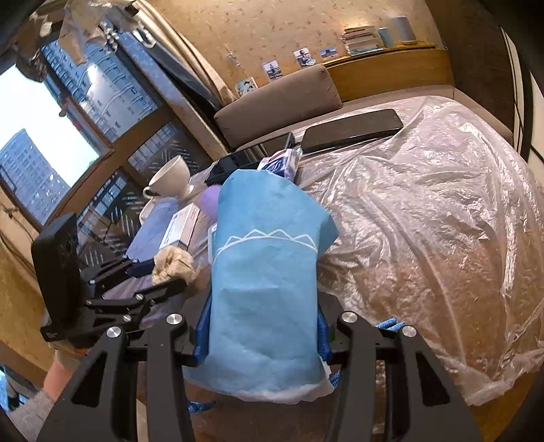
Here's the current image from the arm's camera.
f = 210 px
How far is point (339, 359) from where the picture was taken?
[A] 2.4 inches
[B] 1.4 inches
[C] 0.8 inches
[A] 2.4 inches
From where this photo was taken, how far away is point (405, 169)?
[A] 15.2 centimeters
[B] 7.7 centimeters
[A] 15.2 centimeters
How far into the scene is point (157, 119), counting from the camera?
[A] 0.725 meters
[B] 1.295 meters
[B] 1.295 meters
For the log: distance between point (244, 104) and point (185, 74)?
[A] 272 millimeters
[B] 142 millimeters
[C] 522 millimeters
[C] 522 millimeters
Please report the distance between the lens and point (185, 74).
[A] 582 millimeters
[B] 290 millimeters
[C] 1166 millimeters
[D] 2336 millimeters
[C] 1166 millimeters
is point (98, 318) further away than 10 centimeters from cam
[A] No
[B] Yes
[B] Yes
